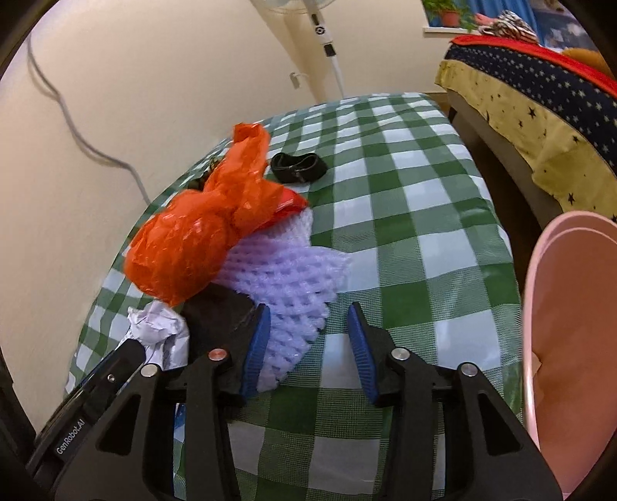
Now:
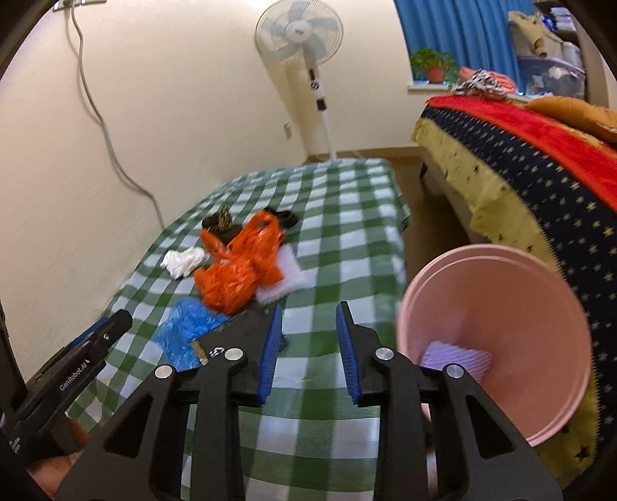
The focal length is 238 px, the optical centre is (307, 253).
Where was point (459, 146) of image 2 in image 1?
[503, 86]
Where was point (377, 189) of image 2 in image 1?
[432, 124]
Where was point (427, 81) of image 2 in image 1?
[442, 25]
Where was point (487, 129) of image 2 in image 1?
[542, 67]
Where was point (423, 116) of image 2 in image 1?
[448, 58]
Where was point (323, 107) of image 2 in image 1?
[332, 52]
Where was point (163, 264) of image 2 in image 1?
hidden
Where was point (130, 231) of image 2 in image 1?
[105, 215]
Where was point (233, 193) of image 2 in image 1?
hidden
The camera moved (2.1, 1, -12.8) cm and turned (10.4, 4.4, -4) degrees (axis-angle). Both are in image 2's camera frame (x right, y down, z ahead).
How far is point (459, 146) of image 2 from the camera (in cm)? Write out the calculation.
Match in image 1: (503, 86)
Lens distortion: too large to triangulate
Estimated depth: about 51.2 cm
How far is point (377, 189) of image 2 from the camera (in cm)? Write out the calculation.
Match in image 1: (432, 124)
Lens distortion: too large to triangulate
Estimated depth: about 39.0 cm
